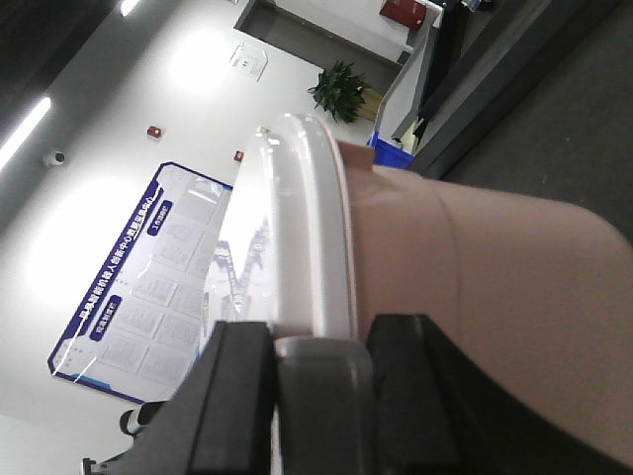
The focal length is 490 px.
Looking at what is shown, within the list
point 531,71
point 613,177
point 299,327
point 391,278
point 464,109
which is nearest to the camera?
point 299,327

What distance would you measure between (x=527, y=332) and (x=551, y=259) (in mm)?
26

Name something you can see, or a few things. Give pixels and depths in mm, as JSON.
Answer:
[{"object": "bin", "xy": [495, 278], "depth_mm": 148}]

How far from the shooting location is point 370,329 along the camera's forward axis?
10.9cm

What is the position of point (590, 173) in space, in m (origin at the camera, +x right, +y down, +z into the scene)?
(0.297, -0.052, 0.528)

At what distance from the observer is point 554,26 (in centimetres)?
68.5

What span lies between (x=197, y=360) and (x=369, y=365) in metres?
0.035

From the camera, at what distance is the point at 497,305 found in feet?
0.478

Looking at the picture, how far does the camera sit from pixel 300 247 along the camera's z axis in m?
0.118

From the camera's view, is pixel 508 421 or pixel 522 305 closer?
pixel 508 421

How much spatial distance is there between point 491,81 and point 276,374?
77.5 centimetres

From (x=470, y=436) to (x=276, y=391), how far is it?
41 millimetres

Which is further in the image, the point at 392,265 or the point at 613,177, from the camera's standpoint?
the point at 613,177

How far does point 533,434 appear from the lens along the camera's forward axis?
7.3 cm

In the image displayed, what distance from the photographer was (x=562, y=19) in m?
0.671

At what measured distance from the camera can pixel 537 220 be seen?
0.166m

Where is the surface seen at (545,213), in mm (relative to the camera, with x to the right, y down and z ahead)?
(81, -3, 173)

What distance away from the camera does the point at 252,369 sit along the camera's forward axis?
0.092m
